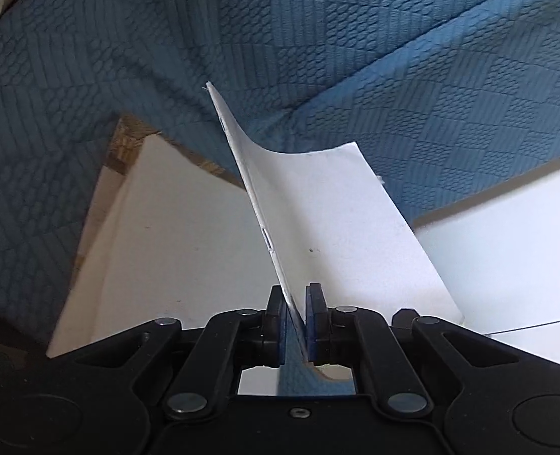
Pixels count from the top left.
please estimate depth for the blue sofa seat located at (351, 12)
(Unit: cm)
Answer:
about 38.8 centimeters
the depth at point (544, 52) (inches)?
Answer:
about 14.5 inches
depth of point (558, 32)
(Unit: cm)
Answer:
about 33.6 centimeters
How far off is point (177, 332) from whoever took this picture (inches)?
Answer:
about 3.7 inches
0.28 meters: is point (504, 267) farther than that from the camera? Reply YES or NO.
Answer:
YES
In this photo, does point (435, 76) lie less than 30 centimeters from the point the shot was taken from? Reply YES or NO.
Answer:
NO
